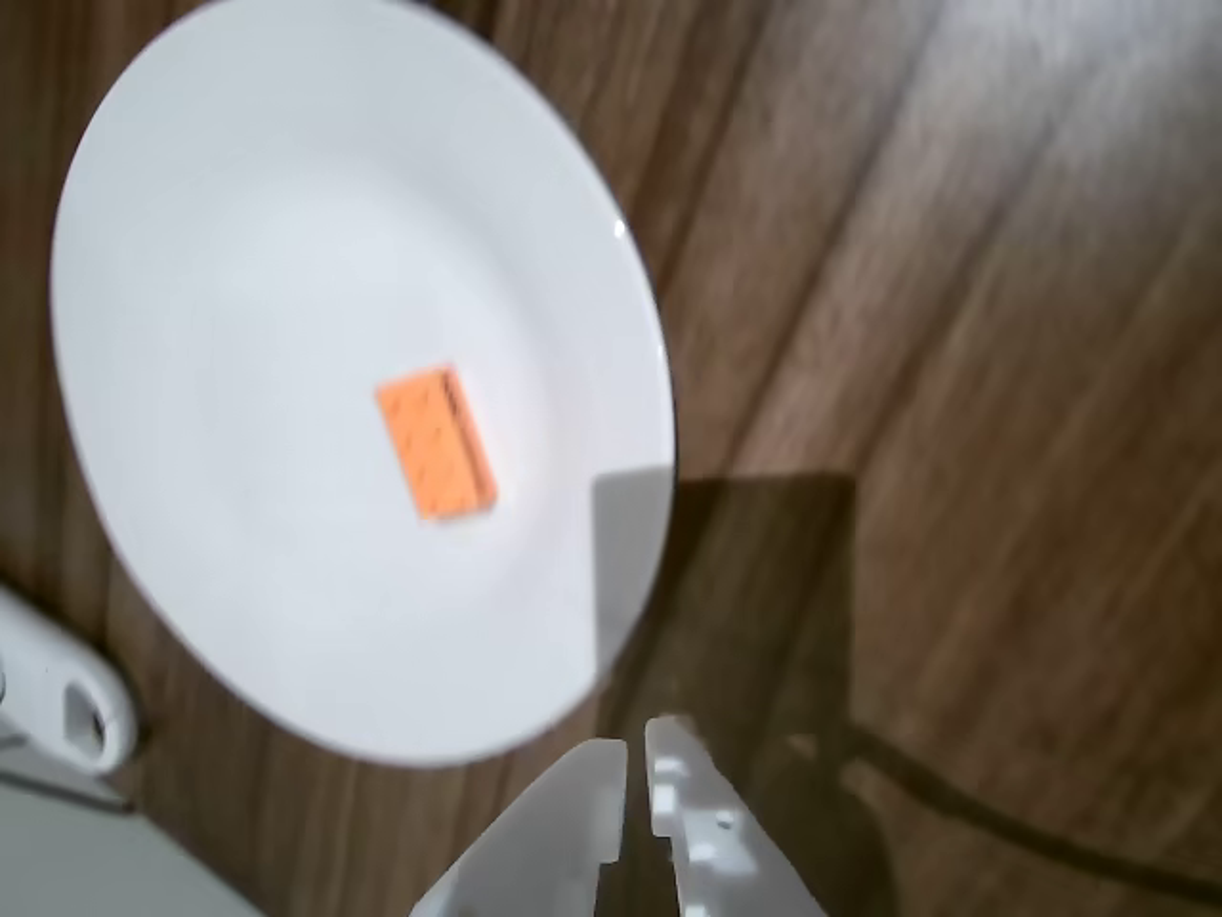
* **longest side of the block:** 3.7cm
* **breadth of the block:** 2.1cm
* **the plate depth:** 18.1cm
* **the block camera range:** 15.9cm
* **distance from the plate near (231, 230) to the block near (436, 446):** 8.8cm
